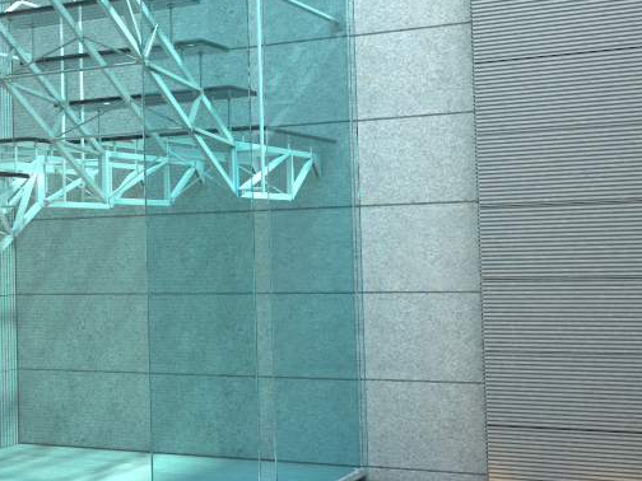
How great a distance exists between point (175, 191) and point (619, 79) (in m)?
2.09

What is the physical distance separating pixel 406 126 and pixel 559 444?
1.55 meters

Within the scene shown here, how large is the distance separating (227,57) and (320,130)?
96 cm

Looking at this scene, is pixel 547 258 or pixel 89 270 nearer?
pixel 89 270

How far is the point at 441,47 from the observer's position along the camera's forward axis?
5.17 metres

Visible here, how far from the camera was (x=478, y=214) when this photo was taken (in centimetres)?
495

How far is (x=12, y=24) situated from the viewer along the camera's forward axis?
9.70 ft

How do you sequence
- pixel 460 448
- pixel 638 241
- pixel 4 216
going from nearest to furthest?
pixel 4 216
pixel 638 241
pixel 460 448

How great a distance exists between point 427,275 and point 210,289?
190 centimetres

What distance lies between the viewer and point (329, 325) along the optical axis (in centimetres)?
436

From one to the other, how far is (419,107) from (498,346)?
3.75 ft

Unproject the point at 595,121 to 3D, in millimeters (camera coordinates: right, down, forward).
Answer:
(1119, -491, 4736)

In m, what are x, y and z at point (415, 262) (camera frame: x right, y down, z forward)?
(0.43, 0.10, 5.22)

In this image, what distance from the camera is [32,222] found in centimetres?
302

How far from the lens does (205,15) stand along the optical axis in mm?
3494

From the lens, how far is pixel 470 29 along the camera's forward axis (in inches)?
201

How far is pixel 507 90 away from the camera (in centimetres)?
488

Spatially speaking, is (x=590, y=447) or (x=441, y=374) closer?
(x=590, y=447)

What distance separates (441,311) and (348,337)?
37.7 inches

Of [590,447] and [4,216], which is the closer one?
[4,216]

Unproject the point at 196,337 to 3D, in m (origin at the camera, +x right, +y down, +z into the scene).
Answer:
(-0.39, 0.30, 3.51)

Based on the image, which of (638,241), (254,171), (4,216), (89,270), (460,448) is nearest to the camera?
(4,216)

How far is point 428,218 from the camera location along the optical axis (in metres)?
5.20
